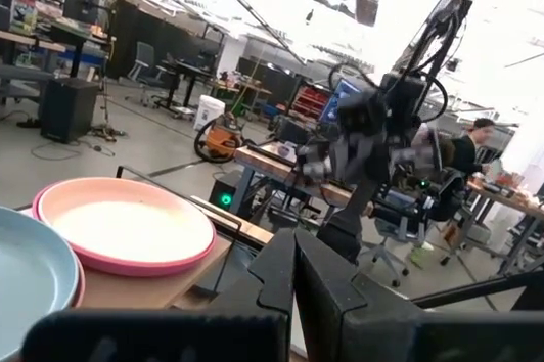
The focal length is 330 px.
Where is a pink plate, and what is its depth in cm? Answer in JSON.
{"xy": [137, 233], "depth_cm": 38.1}
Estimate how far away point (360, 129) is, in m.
0.445
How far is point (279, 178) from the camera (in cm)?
174.7
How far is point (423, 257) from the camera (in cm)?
357.3
